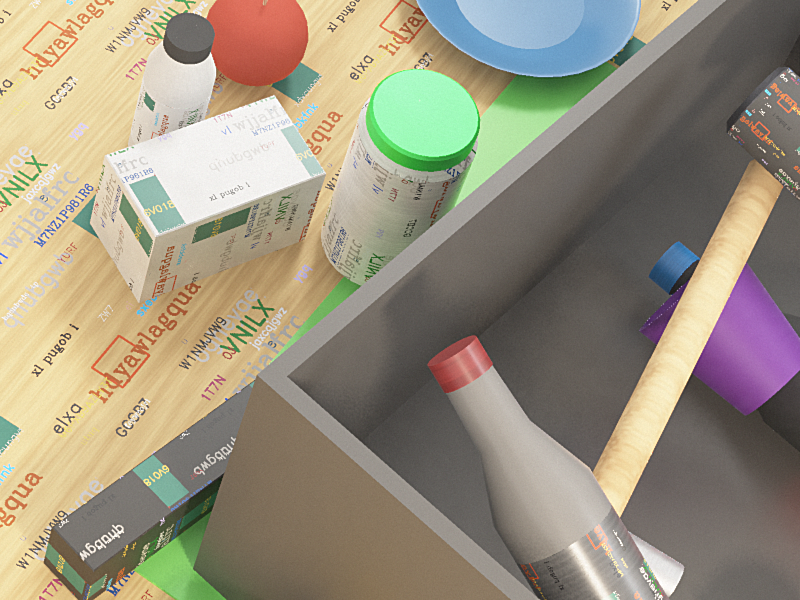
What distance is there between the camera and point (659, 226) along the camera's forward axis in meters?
1.877

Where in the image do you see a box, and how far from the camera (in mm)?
(146, 505), 1635 mm

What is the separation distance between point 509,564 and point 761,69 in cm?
42.0

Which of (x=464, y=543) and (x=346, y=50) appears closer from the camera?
(x=464, y=543)

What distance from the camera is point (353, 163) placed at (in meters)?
1.728

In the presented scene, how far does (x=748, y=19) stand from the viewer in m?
1.789

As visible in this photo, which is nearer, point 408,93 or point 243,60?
point 408,93

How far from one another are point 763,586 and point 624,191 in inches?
10.90

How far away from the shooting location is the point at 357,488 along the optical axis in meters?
1.488

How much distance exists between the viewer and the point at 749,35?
5.983 ft

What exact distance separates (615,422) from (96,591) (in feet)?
1.163

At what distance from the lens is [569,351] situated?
1.807 meters

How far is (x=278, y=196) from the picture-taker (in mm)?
1747

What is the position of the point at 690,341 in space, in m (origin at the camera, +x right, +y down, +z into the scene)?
(0.167, 0.024, 1.637)

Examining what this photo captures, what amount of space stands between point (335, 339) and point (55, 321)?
0.933 feet

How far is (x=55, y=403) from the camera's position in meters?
1.713

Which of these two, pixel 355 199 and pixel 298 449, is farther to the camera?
pixel 355 199

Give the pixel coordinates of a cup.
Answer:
(741,344)

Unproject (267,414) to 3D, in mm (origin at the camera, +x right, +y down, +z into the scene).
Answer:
(-70, 60, 1507)
